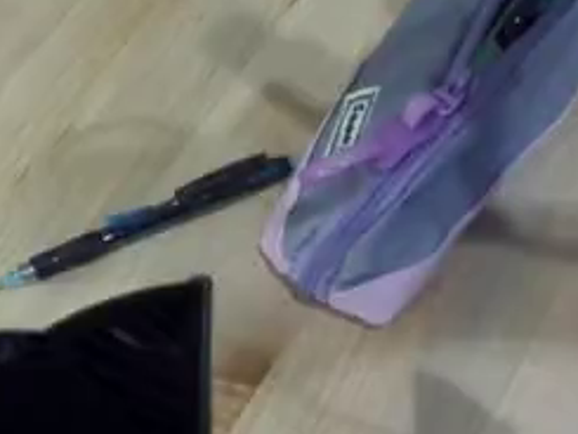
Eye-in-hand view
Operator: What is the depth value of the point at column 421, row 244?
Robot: 35.5 cm
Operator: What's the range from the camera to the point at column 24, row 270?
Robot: 37.5 cm
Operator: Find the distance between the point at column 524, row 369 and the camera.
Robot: 39.0 cm
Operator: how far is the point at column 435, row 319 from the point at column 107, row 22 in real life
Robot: 21.7 cm
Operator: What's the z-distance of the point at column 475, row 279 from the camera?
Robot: 40.3 cm
